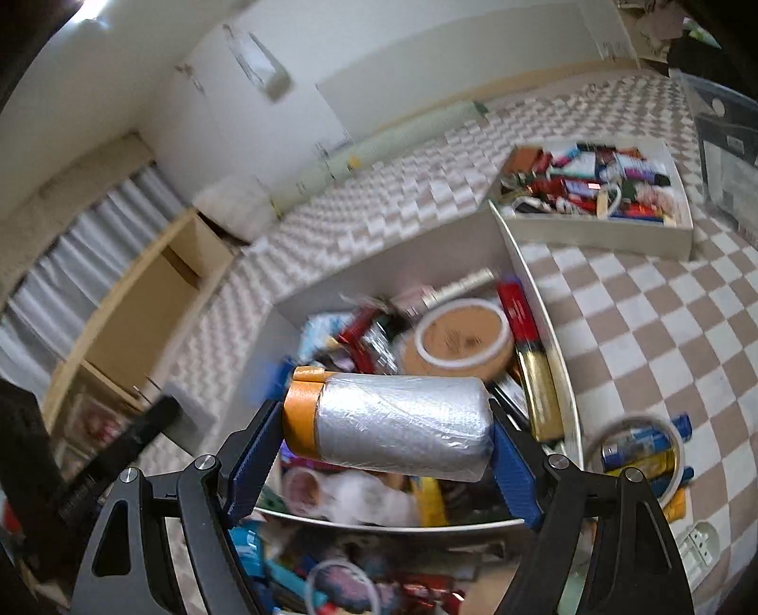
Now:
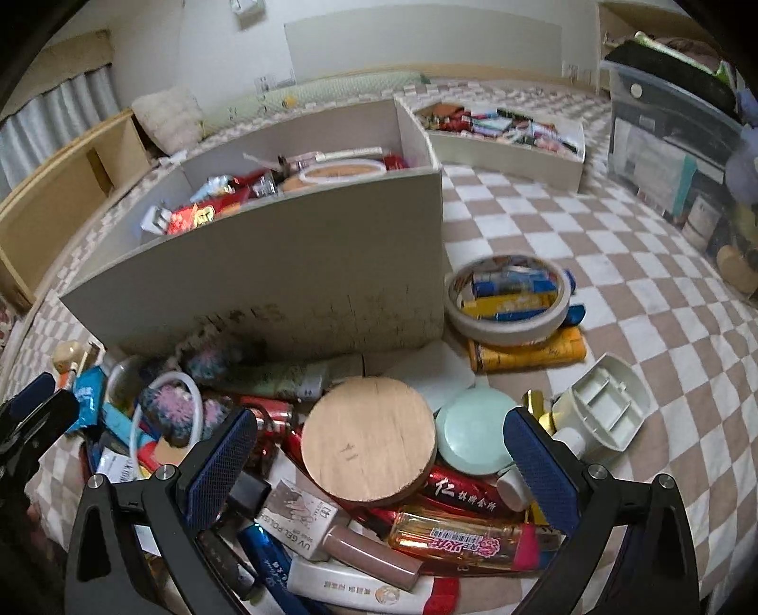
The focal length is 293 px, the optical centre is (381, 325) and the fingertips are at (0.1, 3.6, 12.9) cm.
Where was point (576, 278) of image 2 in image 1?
[692, 418]
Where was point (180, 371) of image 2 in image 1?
[348, 561]
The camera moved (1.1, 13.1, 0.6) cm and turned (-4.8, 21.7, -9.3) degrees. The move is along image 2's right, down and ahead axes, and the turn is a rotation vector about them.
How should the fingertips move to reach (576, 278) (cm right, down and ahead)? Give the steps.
Same point in image 1: (692, 418)
Lens distortion: too large to triangulate
Depth ≈ 20.0 cm
Right of the camera ≈ 16.0 cm
Down from the camera ≈ -3.9 cm
Offset = (right, down, depth) − fingertips = (16.0, -3.9, 20.0) − (0.1, 3.6, 12.9) = (15.9, -7.5, 7.1) cm
Would closing now pinch that exact spot? no
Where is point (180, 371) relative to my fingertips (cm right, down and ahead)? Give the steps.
Same point in image 1: (348, 561)
Lens distortion: too large to triangulate
Depth ≈ 16.0 cm
Right of the camera ≈ -13.5 cm
Down from the camera ≈ 3.1 cm
Offset = (right, down, depth) − fingertips = (-13.5, 3.1, 16.0) − (0.1, 3.6, 12.9) = (-13.6, -0.5, 3.1) cm
Would closing now pinch that exact spot? no
